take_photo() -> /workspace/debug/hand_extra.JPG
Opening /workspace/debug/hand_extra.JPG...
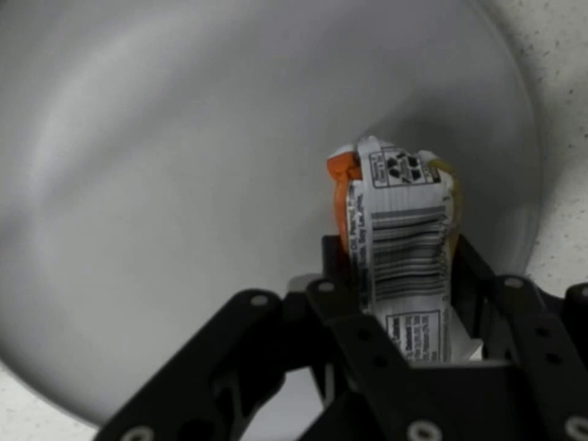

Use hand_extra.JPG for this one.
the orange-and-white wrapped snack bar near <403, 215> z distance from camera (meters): 0.14
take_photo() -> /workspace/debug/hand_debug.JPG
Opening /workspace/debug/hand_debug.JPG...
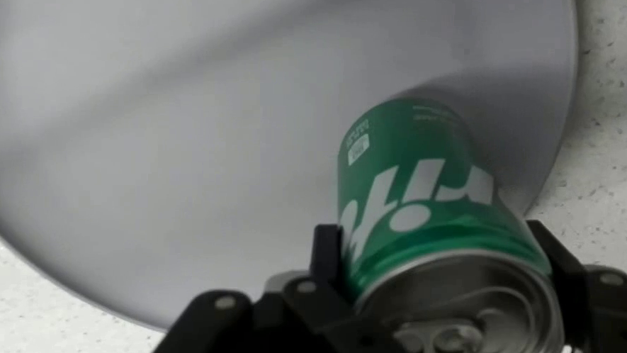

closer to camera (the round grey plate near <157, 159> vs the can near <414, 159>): can
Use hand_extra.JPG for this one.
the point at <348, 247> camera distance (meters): 0.15
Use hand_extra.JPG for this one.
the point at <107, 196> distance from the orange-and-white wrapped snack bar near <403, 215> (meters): 0.13
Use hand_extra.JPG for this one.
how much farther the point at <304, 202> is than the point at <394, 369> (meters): 0.13
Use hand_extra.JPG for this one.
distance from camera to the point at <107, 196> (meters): 0.20
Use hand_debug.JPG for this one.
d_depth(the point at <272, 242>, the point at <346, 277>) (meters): 0.13
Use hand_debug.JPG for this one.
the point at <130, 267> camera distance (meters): 0.28
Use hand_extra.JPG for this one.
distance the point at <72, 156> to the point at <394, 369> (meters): 0.17
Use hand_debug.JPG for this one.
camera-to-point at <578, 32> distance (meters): 0.21
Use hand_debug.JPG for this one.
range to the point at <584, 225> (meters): 0.26
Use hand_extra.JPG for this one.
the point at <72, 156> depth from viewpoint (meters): 0.19
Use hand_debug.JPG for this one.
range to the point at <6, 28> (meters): 0.21
